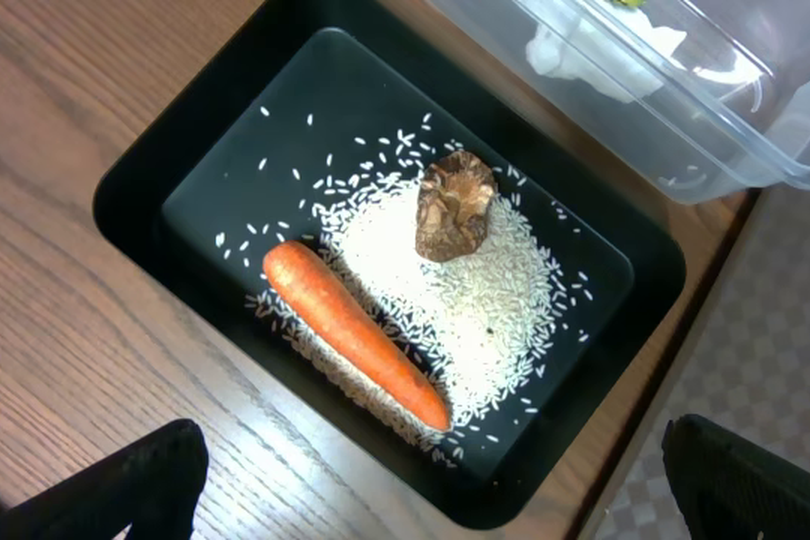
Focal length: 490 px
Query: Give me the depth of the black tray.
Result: Seen from the camera, the black tray lies at a depth of 28.4 centimeters.
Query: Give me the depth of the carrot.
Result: Seen from the camera, the carrot lies at a depth of 25.3 centimeters.
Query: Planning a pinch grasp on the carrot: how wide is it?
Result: The estimated width of the carrot is 2.4 centimeters.
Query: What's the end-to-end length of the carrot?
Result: The longest visible dimension of the carrot is 13.4 centimeters.
